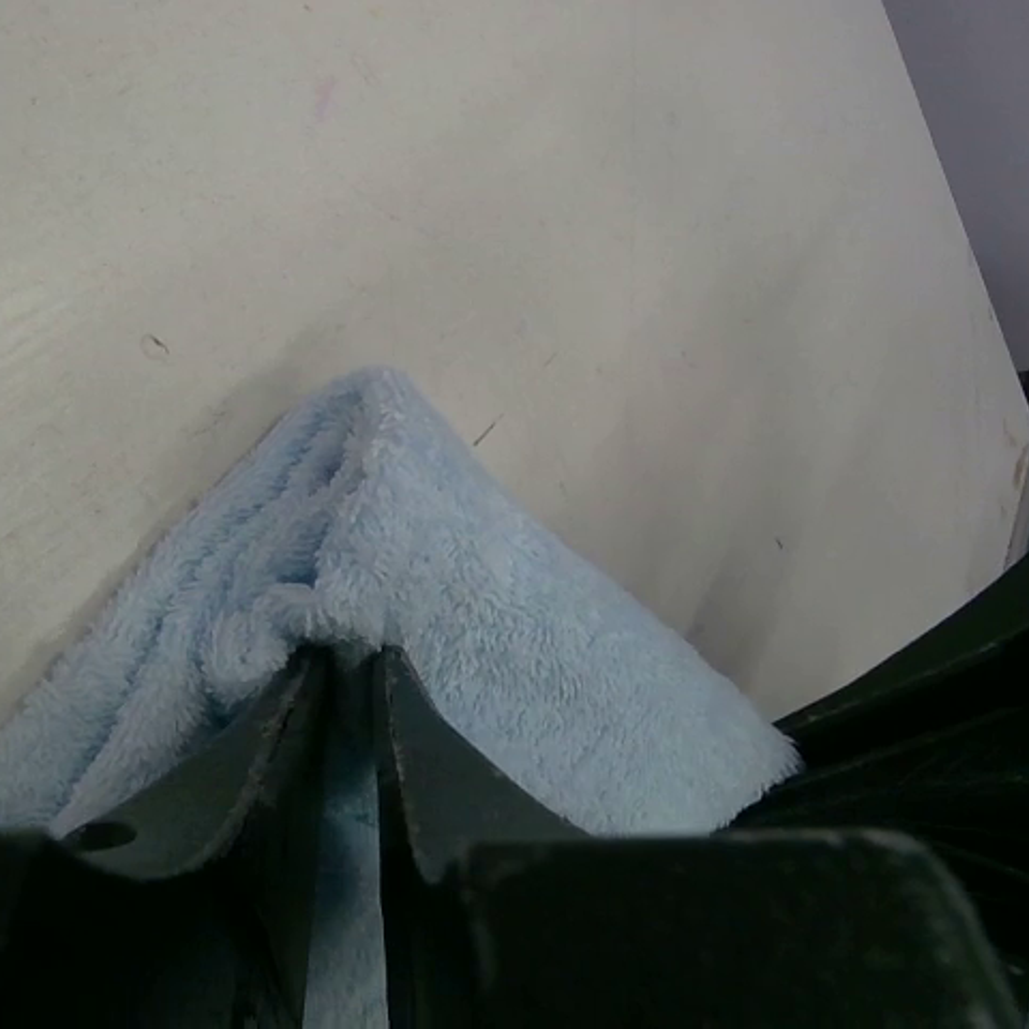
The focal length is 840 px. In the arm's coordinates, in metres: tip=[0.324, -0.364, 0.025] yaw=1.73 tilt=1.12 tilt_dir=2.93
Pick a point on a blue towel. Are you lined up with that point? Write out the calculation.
Blue towel: at (515, 622)
Spot straight below the gripper: (351, 659)
Offset right in the picture ≈ 0.026 m
Offset up in the picture ≈ 0.007 m
Picture right, in the arm's axes = (cos(yaw), sin(yaw)) = (cos(1.73), sin(1.73)) = (-0.159, 0.987)
Picture up, in the arm's axes = (-sin(yaw), cos(yaw)) = (-0.987, -0.159)
Move = offset right × picture right + offset up × picture up = 0.026 × (-0.159, 0.987) + 0.007 × (-0.987, -0.159) = (-0.011, 0.025) m
Goal = tip + move = (0.324, -0.364) + (-0.011, 0.025) = (0.313, -0.339) m
Distance to move = √((-0.011)² + 0.025²) = 0.027 m
Lined up (within 0.02 m)? 0.027 ≥ 0.02, so no
